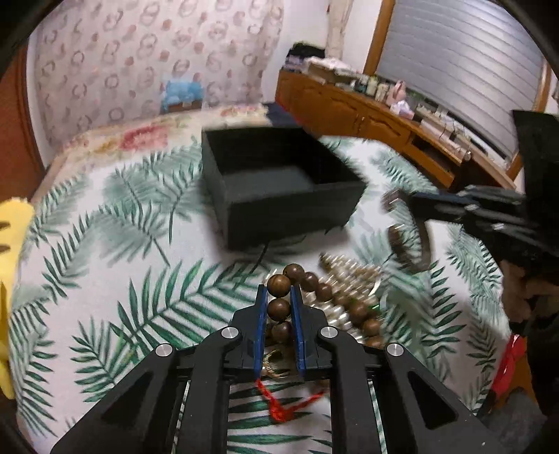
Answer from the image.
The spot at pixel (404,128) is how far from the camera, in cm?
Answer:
103.4
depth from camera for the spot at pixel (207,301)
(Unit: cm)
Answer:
14.5
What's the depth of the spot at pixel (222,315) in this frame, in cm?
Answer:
14.1
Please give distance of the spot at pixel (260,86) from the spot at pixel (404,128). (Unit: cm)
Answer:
147.2
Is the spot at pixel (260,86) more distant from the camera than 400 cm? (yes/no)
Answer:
No
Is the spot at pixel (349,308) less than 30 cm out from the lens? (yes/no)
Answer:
Yes
